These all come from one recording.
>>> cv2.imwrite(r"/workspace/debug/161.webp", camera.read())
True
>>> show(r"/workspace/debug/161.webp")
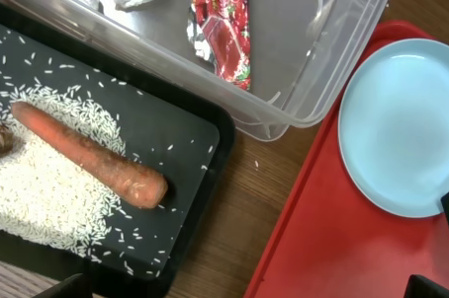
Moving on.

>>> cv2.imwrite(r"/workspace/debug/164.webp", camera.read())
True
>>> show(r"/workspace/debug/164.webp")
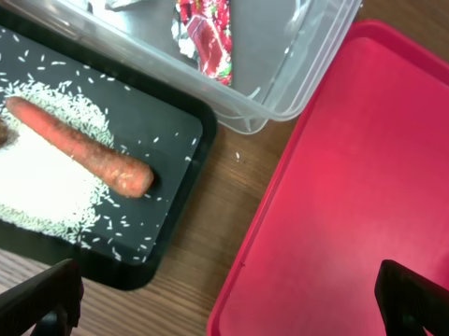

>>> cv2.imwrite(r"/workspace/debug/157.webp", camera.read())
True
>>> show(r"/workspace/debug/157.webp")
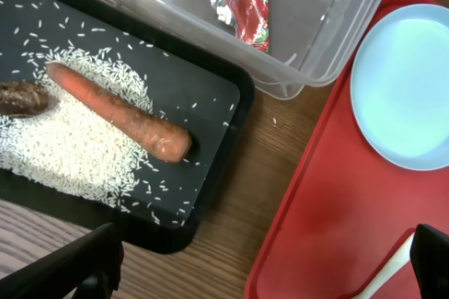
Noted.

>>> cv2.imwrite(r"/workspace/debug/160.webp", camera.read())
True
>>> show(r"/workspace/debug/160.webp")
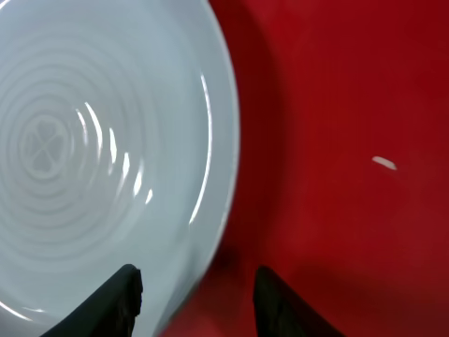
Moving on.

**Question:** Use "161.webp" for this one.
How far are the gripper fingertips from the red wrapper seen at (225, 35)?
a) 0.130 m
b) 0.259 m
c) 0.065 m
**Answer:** b

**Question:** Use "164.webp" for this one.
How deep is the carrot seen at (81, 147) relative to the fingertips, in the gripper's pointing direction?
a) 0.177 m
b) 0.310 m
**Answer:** a

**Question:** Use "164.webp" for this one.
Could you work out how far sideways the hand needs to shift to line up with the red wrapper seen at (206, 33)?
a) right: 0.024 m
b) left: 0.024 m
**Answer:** b

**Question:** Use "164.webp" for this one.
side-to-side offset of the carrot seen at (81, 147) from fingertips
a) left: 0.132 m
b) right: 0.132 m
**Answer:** a

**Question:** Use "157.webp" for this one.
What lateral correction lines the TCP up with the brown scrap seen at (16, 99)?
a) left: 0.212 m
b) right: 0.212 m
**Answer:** a

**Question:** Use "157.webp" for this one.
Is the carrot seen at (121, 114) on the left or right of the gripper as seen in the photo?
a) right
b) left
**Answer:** b

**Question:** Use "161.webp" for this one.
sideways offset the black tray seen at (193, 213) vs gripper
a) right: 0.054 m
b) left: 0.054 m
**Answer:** b

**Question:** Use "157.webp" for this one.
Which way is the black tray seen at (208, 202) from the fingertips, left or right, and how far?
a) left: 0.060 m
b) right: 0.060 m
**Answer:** a

